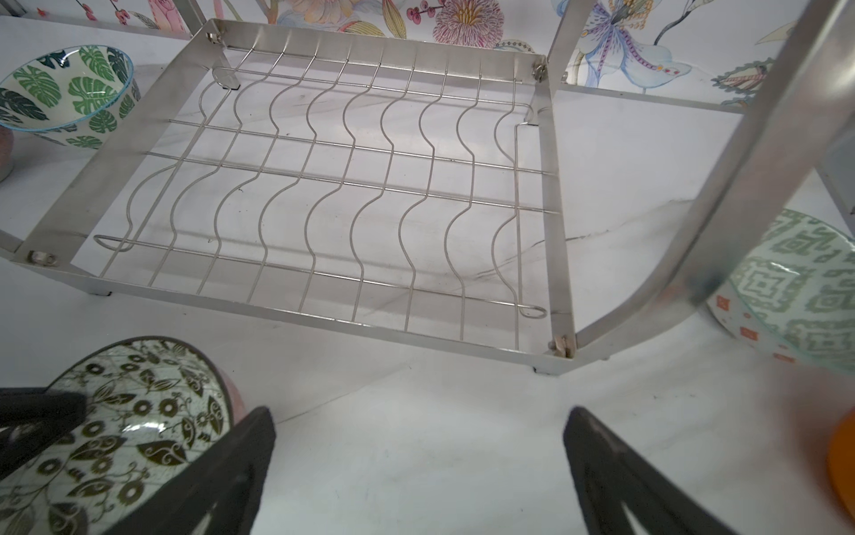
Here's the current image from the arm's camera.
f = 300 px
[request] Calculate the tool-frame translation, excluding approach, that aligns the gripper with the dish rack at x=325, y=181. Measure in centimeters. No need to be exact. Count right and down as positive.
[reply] [-9, -2]
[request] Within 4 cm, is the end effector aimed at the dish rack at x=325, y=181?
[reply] No.
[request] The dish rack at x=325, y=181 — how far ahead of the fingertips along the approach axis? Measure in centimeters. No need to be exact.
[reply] 22
